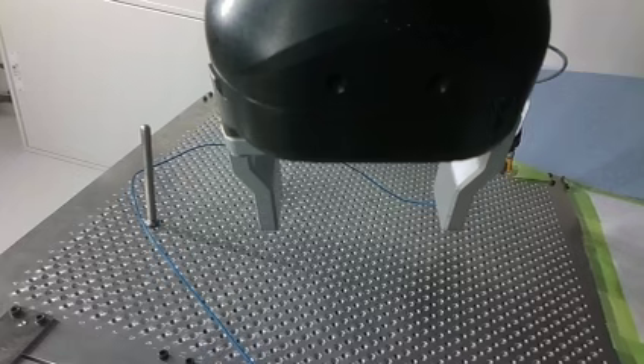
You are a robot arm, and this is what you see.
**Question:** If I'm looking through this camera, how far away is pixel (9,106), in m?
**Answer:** 2.148 m

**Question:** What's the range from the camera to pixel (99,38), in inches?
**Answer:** 61.6 in

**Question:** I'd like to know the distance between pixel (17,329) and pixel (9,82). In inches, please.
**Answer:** 64.9 in

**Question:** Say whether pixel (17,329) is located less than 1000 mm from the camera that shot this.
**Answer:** yes

